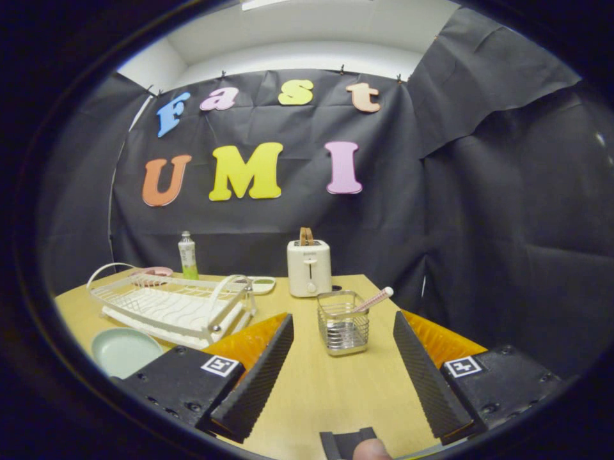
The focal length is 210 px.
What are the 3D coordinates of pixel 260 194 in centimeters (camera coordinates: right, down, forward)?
(-21.3, -18.1, 90.1)

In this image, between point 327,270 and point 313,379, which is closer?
point 313,379

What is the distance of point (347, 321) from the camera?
0.281 meters

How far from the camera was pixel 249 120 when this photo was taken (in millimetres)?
903

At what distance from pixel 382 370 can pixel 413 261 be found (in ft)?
2.685

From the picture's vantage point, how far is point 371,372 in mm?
214

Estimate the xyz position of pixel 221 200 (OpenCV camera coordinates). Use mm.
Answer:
(-404, -157, 893)

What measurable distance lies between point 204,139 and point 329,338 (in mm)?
1126

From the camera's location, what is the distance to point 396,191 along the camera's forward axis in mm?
917

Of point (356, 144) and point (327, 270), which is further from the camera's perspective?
point (356, 144)

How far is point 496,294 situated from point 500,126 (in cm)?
63.0

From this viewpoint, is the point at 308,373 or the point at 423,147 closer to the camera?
the point at 308,373

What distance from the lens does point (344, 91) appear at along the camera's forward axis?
36.57 inches

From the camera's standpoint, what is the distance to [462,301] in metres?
0.571

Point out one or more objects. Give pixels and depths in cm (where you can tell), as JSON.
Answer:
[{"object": "basket", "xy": [343, 322], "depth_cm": 28.2}, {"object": "dish rack", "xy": [173, 306]}, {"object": "spoon", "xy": [374, 299], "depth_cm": 24.6}, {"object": "plate", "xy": [125, 350]}, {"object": "bench", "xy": [323, 396]}]

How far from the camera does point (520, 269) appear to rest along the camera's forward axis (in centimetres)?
31.9

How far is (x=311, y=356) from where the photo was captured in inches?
10.82

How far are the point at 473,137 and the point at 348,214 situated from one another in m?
0.661
